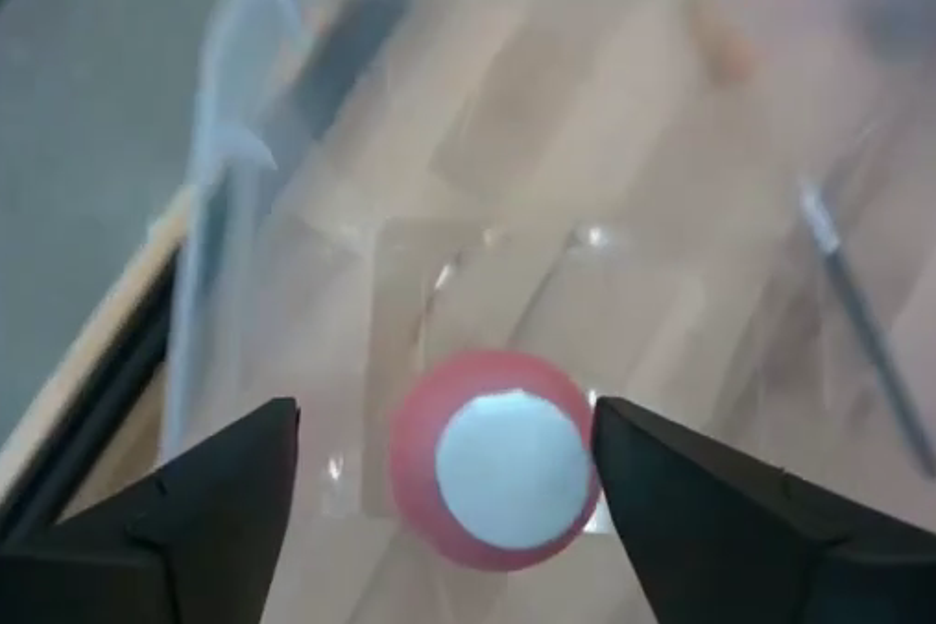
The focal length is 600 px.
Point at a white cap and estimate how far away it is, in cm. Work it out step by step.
Position in the image: (510, 451)
Edge pixels: (513, 390), (513, 549)
Span in pixels = 549 - 390 = 159 px
Actual span ≈ 2.8 cm
Distance = focal length × actual span / span in pixels = 600 × 2.8 / 159 = 10.6 cm
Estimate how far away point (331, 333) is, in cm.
28.3
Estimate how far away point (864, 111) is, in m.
0.284
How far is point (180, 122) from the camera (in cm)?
125.6
